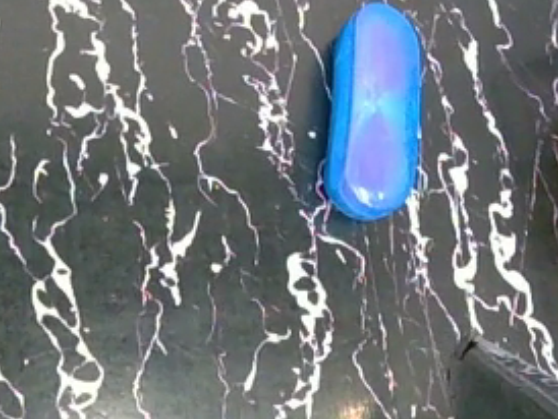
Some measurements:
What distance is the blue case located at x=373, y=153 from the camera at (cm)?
Looks like 53.2 cm.
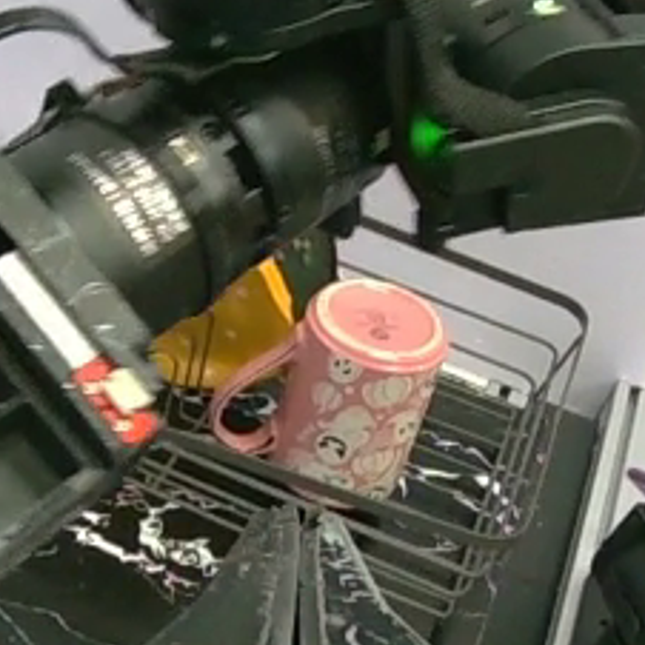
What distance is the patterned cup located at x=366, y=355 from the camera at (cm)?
Looks like 63.2 cm.
